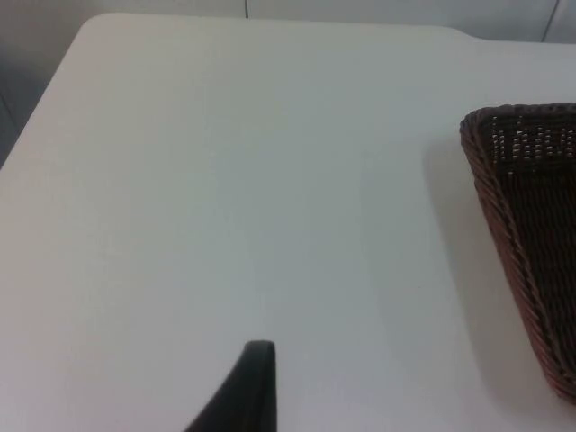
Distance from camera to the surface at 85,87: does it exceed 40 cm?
Yes
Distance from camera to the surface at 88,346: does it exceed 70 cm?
No
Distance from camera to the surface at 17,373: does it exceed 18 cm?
Yes
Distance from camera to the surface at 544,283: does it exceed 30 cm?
Yes
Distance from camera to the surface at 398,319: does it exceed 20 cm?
Yes
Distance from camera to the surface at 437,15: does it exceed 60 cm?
Yes
